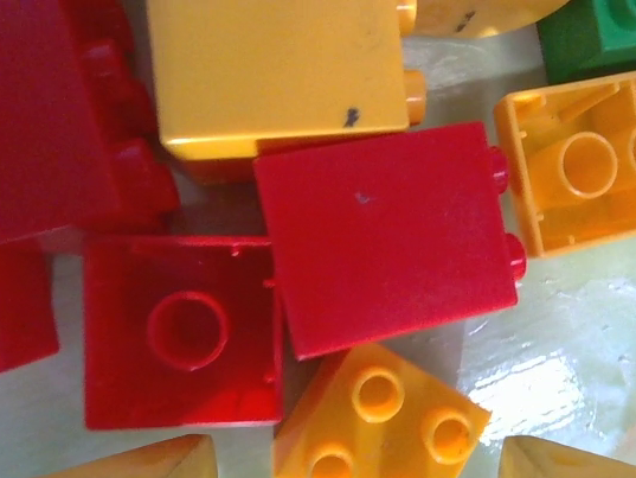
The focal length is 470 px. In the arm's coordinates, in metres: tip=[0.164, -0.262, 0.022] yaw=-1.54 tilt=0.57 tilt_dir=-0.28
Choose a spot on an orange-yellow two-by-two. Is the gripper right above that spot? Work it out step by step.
Orange-yellow two-by-two: at (376, 446)
Spot straight below the gripper: (357, 430)
Error right in the picture: about 0.002 m
Error up in the picture: about -0.001 m
Picture right, in the arm's axes = (cos(yaw), sin(yaw)) = (cos(-1.54), sin(-1.54)) = (0.031, -1.000)
Picture up, in the arm's axes = (-sin(yaw), cos(yaw)) = (1.000, 0.031)
Move = error right * picture right + error up * picture up = 0.002 * (0.031, -1.000) + (-0.001) * (1.000, 0.031) = (-0.001, -0.002) m
Target = tip + move = (0.164, -0.262) + (-0.001, -0.002) = (0.163, -0.264) m
Length of the move = sqrt((-0.001)^2 + (-0.002)^2) = 0.002 m
Lined up (within 0.02 m)? 0.002 < 0.02, so yes
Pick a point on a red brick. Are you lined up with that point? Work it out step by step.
Red brick: at (181, 332)
Spot straight below the gripper: (357, 430)
Error right in the picture: about -0.032 m
Error up in the picture: about 0.020 m
Picture right, in the arm's axes = (cos(yaw), sin(yaw)) = (cos(-1.54), sin(-1.54)) = (0.031, -1.000)
Picture up, in the arm's axes = (-sin(yaw), cos(yaw)) = (1.000, 0.031)
Move = error right * picture right + error up * picture up = -0.032 * (0.031, -1.000) + 0.020 * (1.000, 0.031) = (0.019, 0.033) m
Target = tip + move = (0.164, -0.262) + (0.019, 0.033) = (0.183, -0.229) m
Length of the move = sqrt(0.019^2 + 0.033^2) = 0.038 m
Lined up (within 0.02 m)? 0.038 >= 0.02, so no
